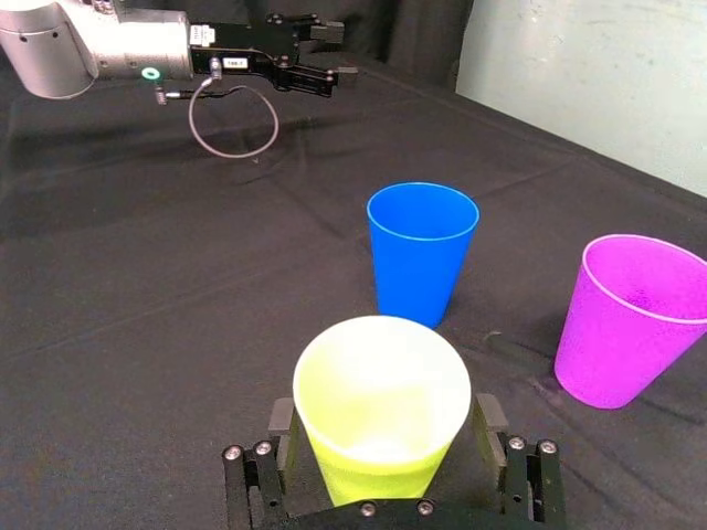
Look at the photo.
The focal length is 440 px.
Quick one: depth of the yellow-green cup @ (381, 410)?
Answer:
185 mm.
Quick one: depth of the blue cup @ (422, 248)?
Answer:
231 mm.
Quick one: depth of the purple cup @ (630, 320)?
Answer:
193 mm.
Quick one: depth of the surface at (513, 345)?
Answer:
281 mm.
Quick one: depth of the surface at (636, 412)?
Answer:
243 mm.
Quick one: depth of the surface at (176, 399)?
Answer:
247 mm.
